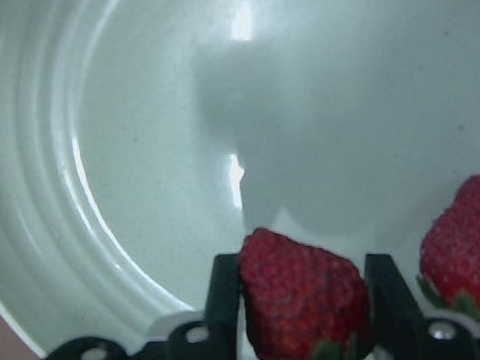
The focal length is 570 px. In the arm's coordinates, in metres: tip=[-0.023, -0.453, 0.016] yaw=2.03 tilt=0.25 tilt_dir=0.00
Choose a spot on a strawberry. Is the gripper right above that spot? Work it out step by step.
Strawberry: at (305, 303)
Going straight down, the gripper lands at: (304, 289)
Error right in the image ≈ 0.002 m
Error up in the image ≈ 0.016 m (as if seen from straight overhead; perspective puts the point's pixel below the landing spot)
Image right, in the arm's axes = (cos(yaw), sin(yaw)) = (cos(2.03), sin(2.03)) = (-0.443, 0.896)
Image up, in the arm's axes = (-sin(yaw), cos(yaw)) = (-0.896, -0.443)
Move = error right × image right + error up × image up = 0.002 × (-0.443, 0.896) + 0.016 × (-0.896, -0.443) = (-0.015, -0.005) m
Target = tip + move = (-0.023, -0.453) + (-0.015, -0.005) = (-0.038, -0.458) m
Distance to move = √((-0.015)² + (-0.005)²) = 0.016 m
Lined up (within 0.02 m)? 0.016 < 0.02, so yes
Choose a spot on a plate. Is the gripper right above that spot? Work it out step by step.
Plate: at (315, 93)
Going straight down, the gripper lands at: (304, 289)
Error right in the image ≈ 0.002 m
Error up in the image ≈ 0.054 m
Image right, in the arm's axes = (cos(yaw), sin(yaw)) = (cos(2.03), sin(2.03)) = (-0.443, 0.896)
Image up, in the arm's axes = (-sin(yaw), cos(yaw)) = (-0.896, -0.443)
Move = error right × image right + error up × image up = 0.002 × (-0.443, 0.896) + 0.054 × (-0.896, -0.443) = (-0.049, -0.022) m
Target = tip + move = (-0.023, -0.453) + (-0.049, -0.022) = (-0.072, -0.475) m
Distance to move = √((-0.049)² + (-0.022)²) = 0.054 m
Lined up (within 0.02 m)? 0.054 ≥ 0.02, so no
